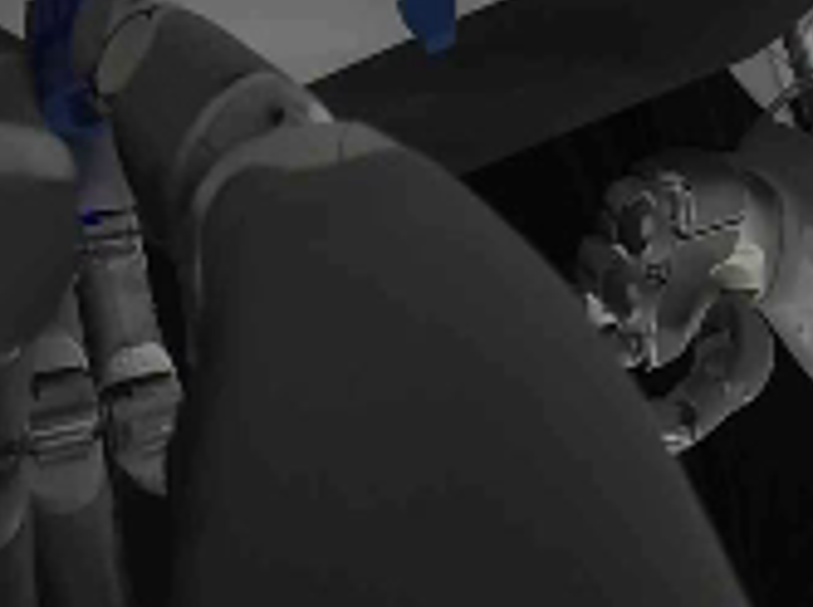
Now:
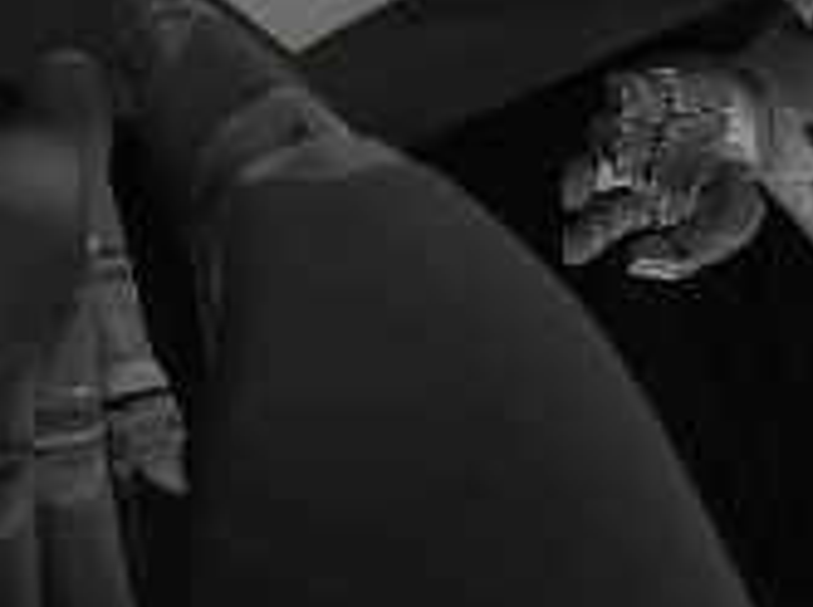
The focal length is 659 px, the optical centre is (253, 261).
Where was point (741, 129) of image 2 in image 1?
[749, 250]
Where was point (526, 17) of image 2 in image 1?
[483, 96]
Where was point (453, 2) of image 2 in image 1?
[398, 79]
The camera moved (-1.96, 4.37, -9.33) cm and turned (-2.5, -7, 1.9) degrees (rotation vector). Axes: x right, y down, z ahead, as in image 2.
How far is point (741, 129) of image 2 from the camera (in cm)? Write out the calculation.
Match in image 1: (749, 250)
Lens distortion: too large to triangulate
Depth by eye ≈ 34.6 cm
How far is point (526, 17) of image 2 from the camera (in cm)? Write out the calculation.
Match in image 1: (483, 96)
Lens distortion: too large to triangulate
Depth by eye ≈ 46.3 cm
